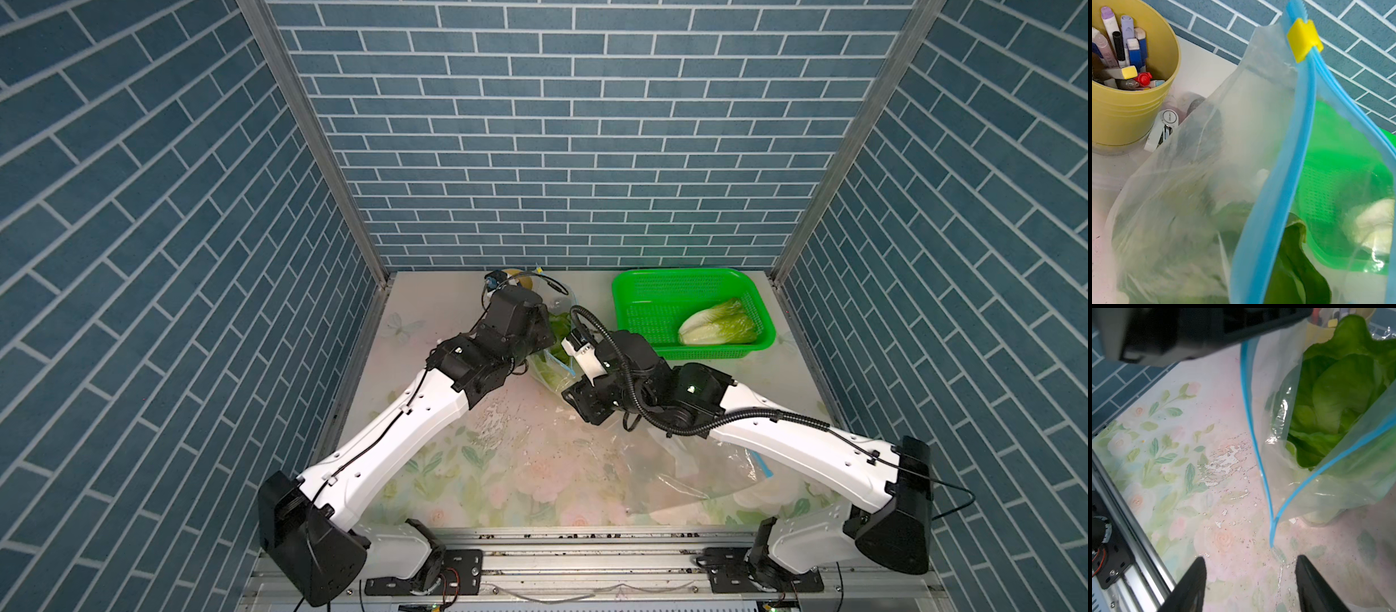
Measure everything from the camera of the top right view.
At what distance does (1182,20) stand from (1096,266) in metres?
0.399

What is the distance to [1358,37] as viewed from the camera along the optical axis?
1.615 ft

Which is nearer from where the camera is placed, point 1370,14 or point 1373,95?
point 1370,14

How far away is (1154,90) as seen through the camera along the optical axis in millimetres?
256

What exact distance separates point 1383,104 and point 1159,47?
0.563 metres

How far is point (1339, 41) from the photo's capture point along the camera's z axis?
0.504 meters

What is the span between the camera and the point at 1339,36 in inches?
19.49

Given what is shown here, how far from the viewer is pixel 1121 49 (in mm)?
300

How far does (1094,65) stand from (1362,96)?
56.4cm

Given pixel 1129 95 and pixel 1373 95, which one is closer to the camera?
pixel 1129 95

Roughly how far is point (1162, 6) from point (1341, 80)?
395 millimetres

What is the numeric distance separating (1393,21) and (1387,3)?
39 mm

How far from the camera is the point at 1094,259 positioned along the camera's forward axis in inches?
12.16

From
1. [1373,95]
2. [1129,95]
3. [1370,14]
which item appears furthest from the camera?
[1373,95]

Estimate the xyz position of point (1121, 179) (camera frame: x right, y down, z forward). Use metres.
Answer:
(-0.165, 0.035, 0.354)

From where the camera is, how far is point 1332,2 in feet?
1.444

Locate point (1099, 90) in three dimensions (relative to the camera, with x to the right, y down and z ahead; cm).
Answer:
(-12.7, -5.1, 23.1)

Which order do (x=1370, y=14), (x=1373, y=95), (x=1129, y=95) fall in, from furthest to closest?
(x=1373, y=95) → (x=1370, y=14) → (x=1129, y=95)

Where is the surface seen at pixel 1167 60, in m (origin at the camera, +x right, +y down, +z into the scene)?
(-0.089, -0.098, 0.304)

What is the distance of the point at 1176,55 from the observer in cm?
28.7

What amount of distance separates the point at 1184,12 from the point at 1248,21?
4.55 inches

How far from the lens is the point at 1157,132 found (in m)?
0.378
